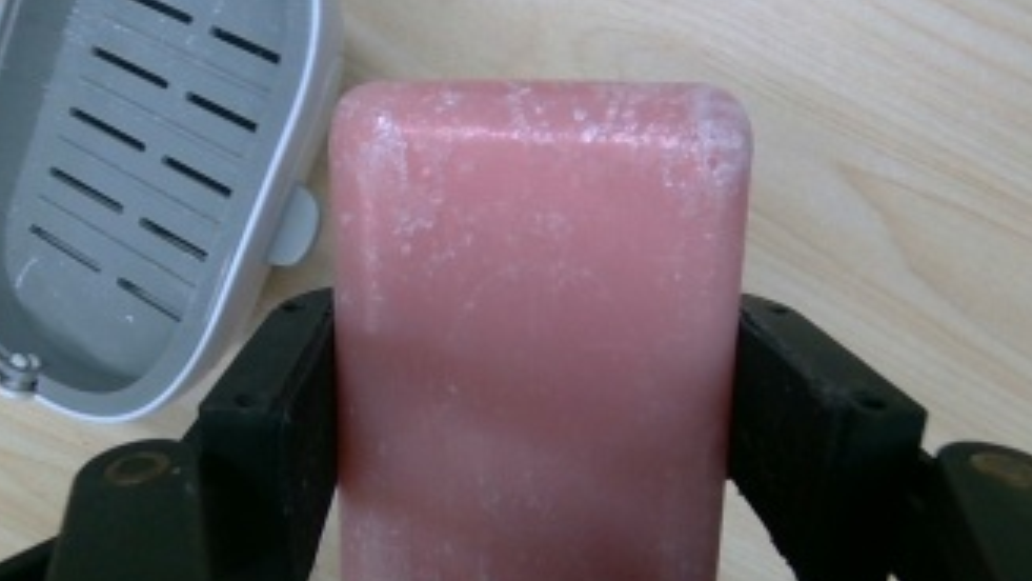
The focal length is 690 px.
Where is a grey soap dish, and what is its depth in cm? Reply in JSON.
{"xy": [143, 99], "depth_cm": 16.6}
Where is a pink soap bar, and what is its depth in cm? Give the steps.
Pixel: (538, 200)
Edge pixels: (339, 364), (730, 364)
Size in pixels = 730 - 339 = 391 px
True size ≈ 4.8 cm
Distance from the camera = focal length * true size / size in pixels = 690 * 4.8 / 391 = 8.5 cm
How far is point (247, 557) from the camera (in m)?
0.073
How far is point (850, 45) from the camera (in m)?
0.190
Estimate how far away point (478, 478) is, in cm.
8.4
